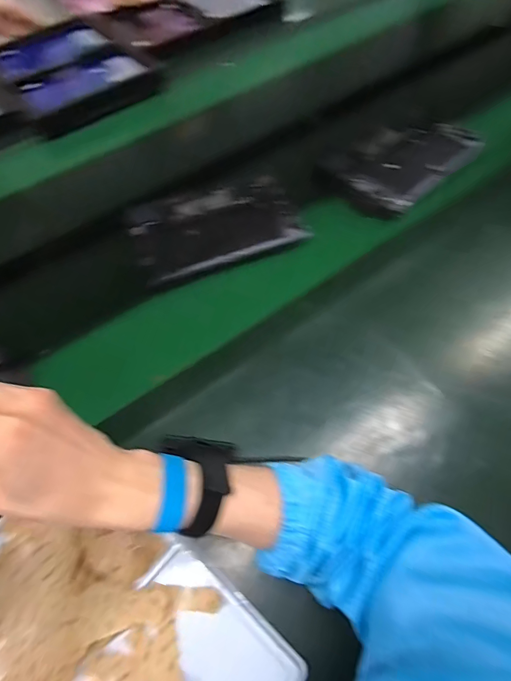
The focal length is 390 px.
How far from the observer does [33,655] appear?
1.155ft

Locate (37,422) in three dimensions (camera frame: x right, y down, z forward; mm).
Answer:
(-128, 48, 225)

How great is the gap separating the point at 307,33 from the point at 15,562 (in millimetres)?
1253

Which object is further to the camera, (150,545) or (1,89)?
(1,89)

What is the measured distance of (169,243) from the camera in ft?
1.943

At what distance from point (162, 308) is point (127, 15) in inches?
39.70

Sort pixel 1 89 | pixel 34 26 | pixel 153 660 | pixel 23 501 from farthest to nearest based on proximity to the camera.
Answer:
pixel 34 26 > pixel 1 89 > pixel 153 660 > pixel 23 501

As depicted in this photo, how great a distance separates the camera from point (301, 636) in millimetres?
367

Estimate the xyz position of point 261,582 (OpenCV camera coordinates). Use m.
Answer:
(0.006, 0.245, 0.391)

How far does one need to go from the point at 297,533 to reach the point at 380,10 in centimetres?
131.2

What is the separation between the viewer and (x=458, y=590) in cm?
25.7

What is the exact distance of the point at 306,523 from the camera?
300 millimetres

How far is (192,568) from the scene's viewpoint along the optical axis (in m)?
0.392

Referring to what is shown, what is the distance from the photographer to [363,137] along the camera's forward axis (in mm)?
743

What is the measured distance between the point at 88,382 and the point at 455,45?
50.74 inches

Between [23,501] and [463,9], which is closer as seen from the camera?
[23,501]

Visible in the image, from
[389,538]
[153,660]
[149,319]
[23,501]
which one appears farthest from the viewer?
[149,319]

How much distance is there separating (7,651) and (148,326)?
0.383 metres

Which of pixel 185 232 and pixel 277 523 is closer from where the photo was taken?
pixel 277 523

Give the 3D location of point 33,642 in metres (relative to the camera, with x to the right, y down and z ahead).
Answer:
(-0.206, 0.280, 0.358)

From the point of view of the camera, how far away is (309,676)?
0.356 meters

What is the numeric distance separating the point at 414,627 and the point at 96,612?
280 millimetres

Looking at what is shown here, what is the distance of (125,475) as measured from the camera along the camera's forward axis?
26.4 centimetres
